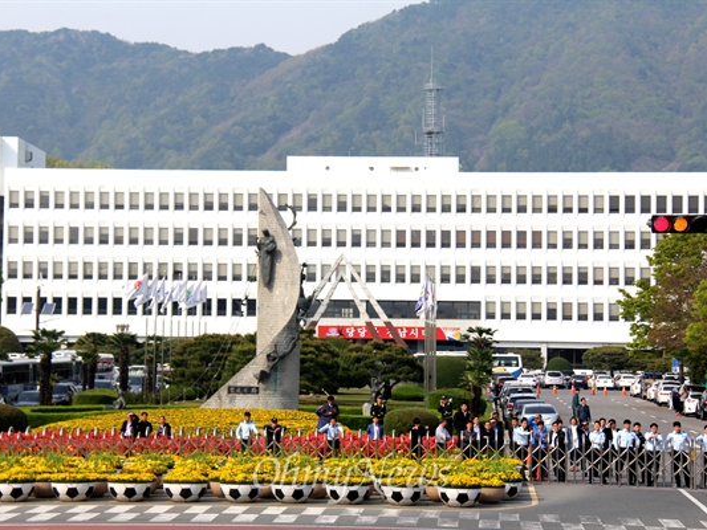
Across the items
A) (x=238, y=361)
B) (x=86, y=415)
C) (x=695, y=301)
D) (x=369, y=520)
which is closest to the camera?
(x=369, y=520)

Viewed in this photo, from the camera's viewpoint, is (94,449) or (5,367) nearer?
(94,449)

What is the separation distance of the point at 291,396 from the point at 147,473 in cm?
1935

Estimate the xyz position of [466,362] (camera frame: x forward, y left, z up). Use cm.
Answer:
(7051, -590, -510)

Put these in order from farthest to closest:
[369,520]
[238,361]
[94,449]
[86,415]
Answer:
1. [238,361]
2. [86,415]
3. [94,449]
4. [369,520]

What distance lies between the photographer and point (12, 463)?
28927mm

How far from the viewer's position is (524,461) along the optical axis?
33.0 metres

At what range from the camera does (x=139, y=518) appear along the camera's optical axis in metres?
24.9

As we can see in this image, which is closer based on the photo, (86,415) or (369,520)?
(369,520)

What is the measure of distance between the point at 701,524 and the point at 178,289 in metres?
54.5

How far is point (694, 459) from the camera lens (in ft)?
108

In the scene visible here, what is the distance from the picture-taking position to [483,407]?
58.6 m

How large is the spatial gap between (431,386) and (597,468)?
29.6m

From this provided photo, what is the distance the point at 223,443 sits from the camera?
33183 mm

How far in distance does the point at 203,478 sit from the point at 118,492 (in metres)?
1.74

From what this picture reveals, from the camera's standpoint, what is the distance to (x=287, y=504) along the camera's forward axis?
2731 centimetres

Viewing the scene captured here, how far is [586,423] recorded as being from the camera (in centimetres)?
3660

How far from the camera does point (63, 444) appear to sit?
107 feet

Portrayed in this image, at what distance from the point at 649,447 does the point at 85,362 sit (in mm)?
43151

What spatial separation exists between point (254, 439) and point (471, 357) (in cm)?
3469

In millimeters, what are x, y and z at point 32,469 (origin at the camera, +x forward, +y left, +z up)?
(28021, 6679, -4264)

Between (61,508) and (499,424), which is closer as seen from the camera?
(61,508)

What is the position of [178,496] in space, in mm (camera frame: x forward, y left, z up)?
(27479, 3572, -4722)
